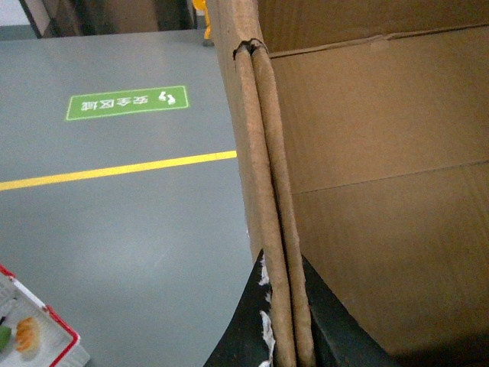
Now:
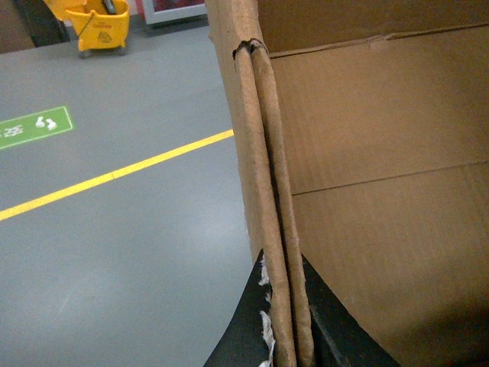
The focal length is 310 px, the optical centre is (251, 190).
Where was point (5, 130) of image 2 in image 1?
[134, 98]
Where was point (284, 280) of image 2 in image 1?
on the gripper
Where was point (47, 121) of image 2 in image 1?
[168, 96]
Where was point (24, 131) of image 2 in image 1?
[148, 102]
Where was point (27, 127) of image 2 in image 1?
[152, 98]
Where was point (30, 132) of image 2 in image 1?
[153, 103]
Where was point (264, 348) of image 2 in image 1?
on the gripper
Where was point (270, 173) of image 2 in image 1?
moved
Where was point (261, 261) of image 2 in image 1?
on the gripper
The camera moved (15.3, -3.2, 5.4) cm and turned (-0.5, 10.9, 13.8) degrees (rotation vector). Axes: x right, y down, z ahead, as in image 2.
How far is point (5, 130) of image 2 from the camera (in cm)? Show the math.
Same point in image 1: (134, 98)
Lens distortion: small
Corrected for the turn = (134, 98) rotated by (0.5, -10.9, -13.8) degrees = (39, 127)
Disparity in x = 39 - 5 = 34 px
Pixels from centre = 39 - 251 = -212 px
Depth = (focal length * move right - pixels from centre * move ahead) / disparity = (310 * 15.3 - (-212) * 5.4) / 34 = (4743 - (-1144.8)) / 34 = 5887.8 / 34 = 173.2 cm
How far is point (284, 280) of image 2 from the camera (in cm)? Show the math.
Same point in image 1: it moves with the camera, so can't triangulate
Depth by eye ≈ 7.3 cm
